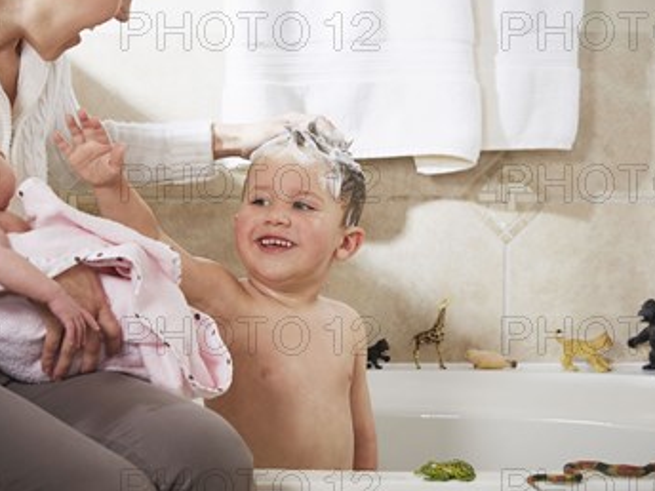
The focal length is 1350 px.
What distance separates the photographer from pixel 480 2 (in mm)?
2103

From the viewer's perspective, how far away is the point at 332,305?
1.68m

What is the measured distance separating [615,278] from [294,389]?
2.62 feet

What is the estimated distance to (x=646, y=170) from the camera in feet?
7.21

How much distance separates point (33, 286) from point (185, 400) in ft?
0.63

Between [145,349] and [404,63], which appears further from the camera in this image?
[404,63]

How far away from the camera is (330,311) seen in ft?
5.48

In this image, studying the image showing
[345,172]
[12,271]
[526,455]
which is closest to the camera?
[12,271]

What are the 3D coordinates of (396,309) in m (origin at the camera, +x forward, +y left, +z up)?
(2.20, -0.11, -0.10)

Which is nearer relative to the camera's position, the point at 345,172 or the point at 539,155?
the point at 345,172

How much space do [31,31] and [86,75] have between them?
1.97ft

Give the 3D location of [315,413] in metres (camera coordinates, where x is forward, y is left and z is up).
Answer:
(1.61, 0.01, -0.20)

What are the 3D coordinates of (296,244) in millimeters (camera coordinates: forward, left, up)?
(1628, 38, 1)

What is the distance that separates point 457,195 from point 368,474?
0.91 m

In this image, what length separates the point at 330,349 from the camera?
1.63 m

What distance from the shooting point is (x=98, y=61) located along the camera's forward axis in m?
2.16

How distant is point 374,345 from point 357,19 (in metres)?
0.51

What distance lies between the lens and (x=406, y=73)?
2.06m

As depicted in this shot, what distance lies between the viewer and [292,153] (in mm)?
1643

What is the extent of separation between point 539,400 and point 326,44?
635 mm

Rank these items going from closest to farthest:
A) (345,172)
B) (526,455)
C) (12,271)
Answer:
1. (12,271)
2. (345,172)
3. (526,455)

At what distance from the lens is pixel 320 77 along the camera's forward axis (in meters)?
2.08
